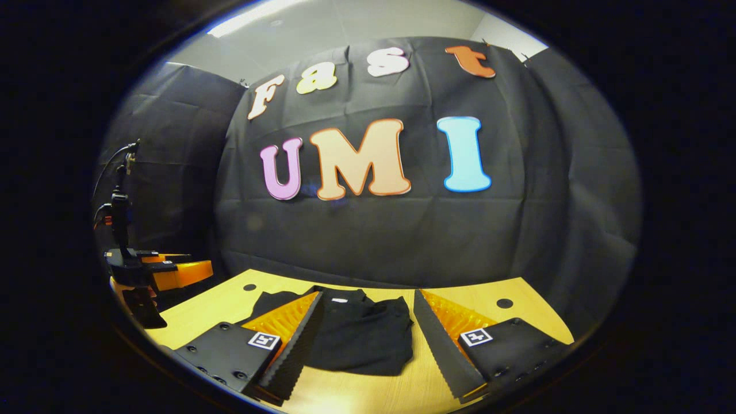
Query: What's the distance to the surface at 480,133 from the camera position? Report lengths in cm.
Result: Around 50.1 centimeters.
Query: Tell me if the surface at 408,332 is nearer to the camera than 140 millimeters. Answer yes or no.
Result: no
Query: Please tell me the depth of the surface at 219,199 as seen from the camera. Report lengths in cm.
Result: The depth is 93.0 centimeters.
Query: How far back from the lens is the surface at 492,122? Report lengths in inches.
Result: 18.7 inches.
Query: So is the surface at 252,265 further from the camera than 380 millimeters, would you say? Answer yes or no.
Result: yes
